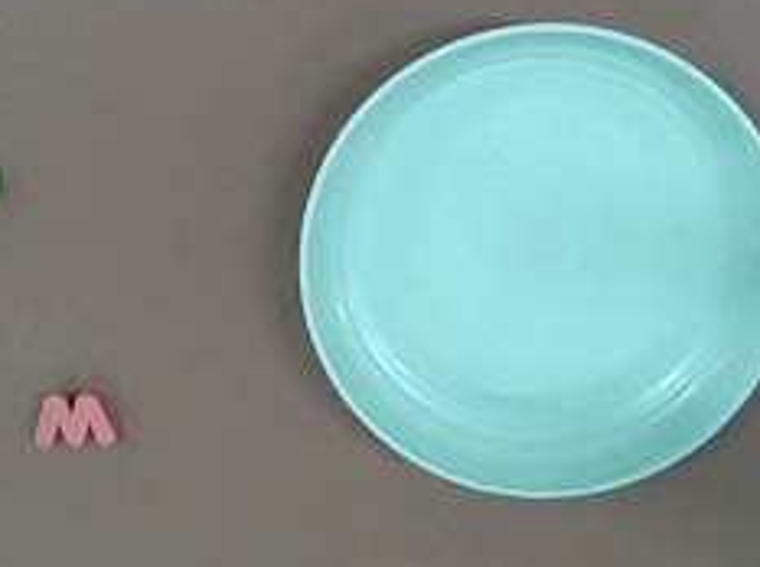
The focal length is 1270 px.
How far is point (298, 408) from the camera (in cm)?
55.3
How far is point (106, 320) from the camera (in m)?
0.550
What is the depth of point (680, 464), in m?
0.548
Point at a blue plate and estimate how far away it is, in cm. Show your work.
Location: (552, 223)
Endpoints: (547, 24), (547, 496)
Size in pixels = 496 - 24 = 472 px
Real size: about 19.9 cm
Depth = focal length * real size / size in pixels = 1270 * 19.9 / 472 = 53.5 cm
